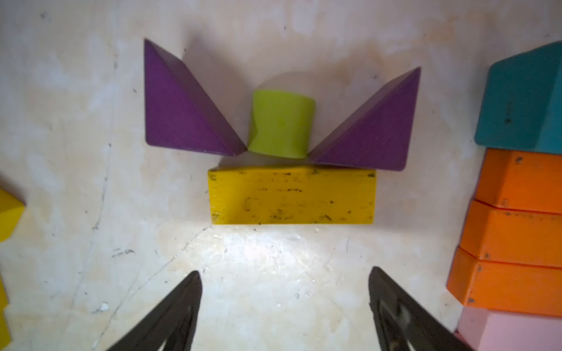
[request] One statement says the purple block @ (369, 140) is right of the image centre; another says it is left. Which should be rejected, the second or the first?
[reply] The second.
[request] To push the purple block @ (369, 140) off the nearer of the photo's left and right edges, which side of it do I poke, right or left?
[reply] Left.
